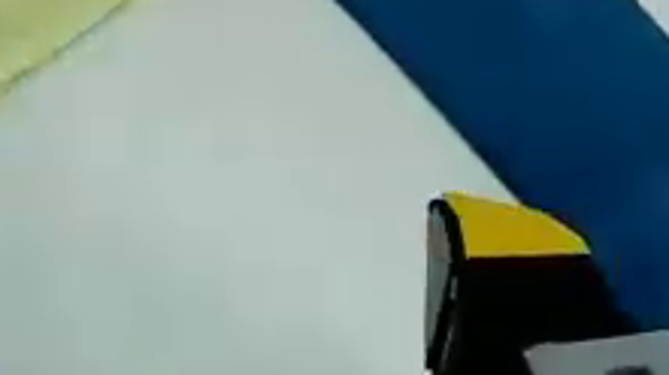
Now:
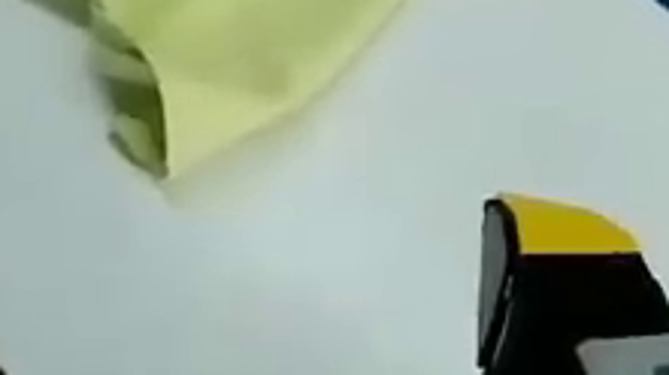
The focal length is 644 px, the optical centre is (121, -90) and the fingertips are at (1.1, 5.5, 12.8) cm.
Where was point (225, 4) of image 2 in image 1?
out of view
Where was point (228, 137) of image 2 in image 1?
out of view
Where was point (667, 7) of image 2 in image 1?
[373, 41]
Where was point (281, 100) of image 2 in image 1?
out of view
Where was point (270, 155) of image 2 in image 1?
out of view
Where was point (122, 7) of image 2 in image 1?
out of view
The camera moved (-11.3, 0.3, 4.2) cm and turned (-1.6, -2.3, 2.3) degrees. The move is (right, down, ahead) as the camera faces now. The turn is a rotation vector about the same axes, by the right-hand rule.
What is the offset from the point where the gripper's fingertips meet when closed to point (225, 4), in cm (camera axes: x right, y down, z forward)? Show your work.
Match in image 1: out of view, so can't triangulate
Estimated depth ≈ 25.8 cm
Right of the camera = (x - centre x) · depth / focal length = (225 - 121) · 25.8 / 644 = 4.2 cm
Down from the camera = (y - centre y) · depth / focal length = (4 - (-90)) · 25.8 / 644 = 3.8 cm
From the fingertips = (right, down, depth) - fingertips = (4.2, 3.8, 25.8) - (1.1, 5.5, 12.8) = (3.1, -1.7, 13.0) cm
Between the fingers? no
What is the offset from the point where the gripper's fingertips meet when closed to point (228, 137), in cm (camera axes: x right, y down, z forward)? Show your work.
Match in image 1: out of view, so can't triangulate
Estimated depth ≈ 20.5 cm
Right of the camera ≈ 3.6 cm
Down from the camera ≈ 7.7 cm
From the fingertips = (right, down, depth) - fingertips = (3.6, 7.7, 20.5) - (1.1, 5.5, 12.8) = (2.5, 2.2, 7.7) cm
Between the fingers? no
